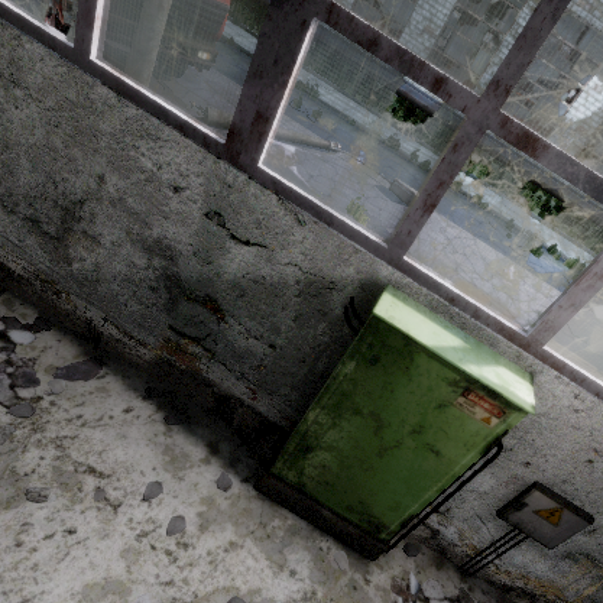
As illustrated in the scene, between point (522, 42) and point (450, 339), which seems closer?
point (522, 42)

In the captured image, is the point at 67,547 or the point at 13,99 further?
the point at 13,99

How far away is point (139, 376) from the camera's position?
5149 millimetres

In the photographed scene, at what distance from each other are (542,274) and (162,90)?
11.6 m

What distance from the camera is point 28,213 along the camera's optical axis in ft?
15.6

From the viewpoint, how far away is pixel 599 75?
20692 millimetres

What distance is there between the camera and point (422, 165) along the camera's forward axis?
640 inches

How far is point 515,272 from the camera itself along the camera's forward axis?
1267cm

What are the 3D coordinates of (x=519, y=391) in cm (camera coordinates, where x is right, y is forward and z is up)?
(161, 318, -66)

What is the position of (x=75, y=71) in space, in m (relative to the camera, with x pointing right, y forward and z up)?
(-1.67, 3.87, 1.72)

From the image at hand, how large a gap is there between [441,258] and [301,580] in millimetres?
8697

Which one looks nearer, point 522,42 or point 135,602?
point 522,42

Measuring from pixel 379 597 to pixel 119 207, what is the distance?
430 centimetres

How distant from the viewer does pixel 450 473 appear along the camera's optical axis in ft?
11.8

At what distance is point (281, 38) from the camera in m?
3.19

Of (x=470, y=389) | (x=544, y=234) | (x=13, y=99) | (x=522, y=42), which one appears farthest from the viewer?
(x=544, y=234)

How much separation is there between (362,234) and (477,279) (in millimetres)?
8553

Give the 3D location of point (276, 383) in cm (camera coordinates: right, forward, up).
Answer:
(-21, 454, -82)

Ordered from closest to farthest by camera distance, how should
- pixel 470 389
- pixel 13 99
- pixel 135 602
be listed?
pixel 470 389
pixel 135 602
pixel 13 99

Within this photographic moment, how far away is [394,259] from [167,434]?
2.88m

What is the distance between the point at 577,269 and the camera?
15631 millimetres

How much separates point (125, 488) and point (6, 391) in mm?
1398

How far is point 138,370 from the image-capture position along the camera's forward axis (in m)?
5.20
